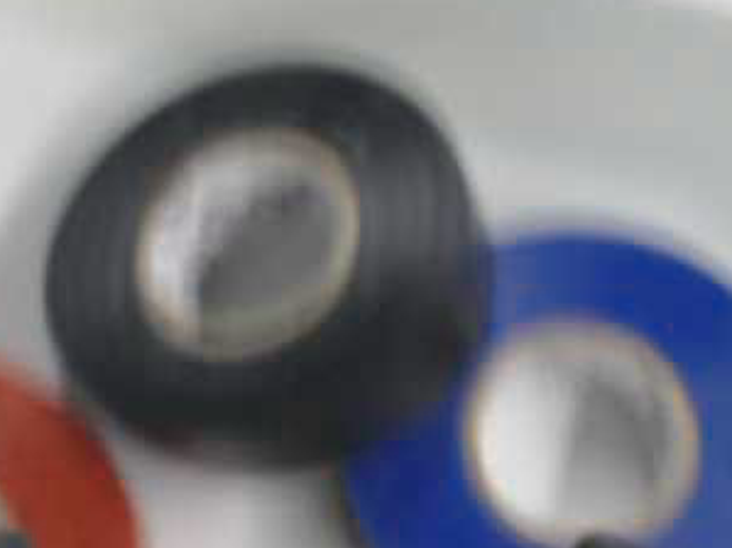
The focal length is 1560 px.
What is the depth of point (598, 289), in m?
0.25
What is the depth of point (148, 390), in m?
0.23
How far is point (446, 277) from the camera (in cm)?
22.9
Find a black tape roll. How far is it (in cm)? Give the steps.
Location: (375, 316)
Endpoints: (50, 264), (485, 264)
Size in pixels = 485 - 50 = 435 px
True size ~ 6.8 cm
Distance from the camera = focal length * true size / size in pixels = 1560 * 6.8 / 435 = 24.4 cm
